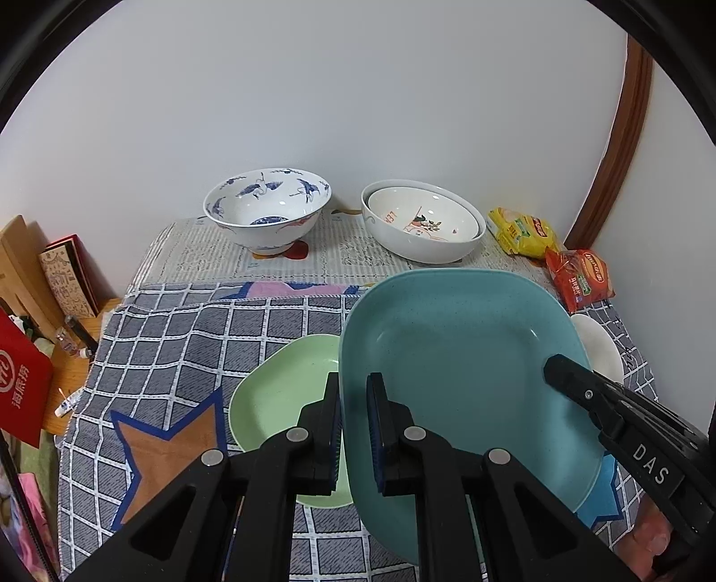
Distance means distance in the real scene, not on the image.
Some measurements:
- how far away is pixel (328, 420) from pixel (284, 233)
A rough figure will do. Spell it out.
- Eleven inches.
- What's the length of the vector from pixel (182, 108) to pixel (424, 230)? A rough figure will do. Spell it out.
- Eighteen inches.
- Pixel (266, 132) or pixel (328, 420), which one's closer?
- Pixel (328, 420).
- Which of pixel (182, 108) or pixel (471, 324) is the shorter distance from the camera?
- Pixel (471, 324).
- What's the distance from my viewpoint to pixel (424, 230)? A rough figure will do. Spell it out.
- Seventeen inches.
